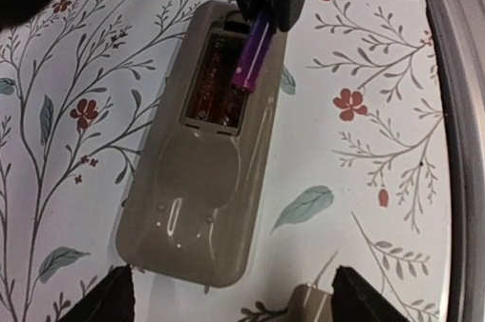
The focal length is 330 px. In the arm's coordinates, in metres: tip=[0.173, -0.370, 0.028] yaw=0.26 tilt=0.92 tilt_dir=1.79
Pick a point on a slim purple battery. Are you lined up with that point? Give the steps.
Slim purple battery: at (257, 47)
Going straight down, the gripper lands at: (232, 282)
Offset right in the image ≈ 0.009 m
Offset up in the image ≈ 0.085 m
Image right, in the arm's axes = (cos(yaw), sin(yaw)) = (cos(0.26), sin(0.26)) = (0.966, 0.257)
Image up, in the arm's axes = (-sin(yaw), cos(yaw)) = (-0.257, 0.966)
Move = offset right * image right + offset up * image up = 0.009 * (0.966, 0.257) + 0.085 * (-0.257, 0.966) = (-0.013, 0.084) m
Target = tip + move = (0.173, -0.370) + (-0.013, 0.084) = (0.160, -0.286) m
Distance to move = sqrt((-0.013)^2 + 0.084^2) = 0.085 m
Lined up (within 0.02 m)? 0.085 >= 0.02, so no
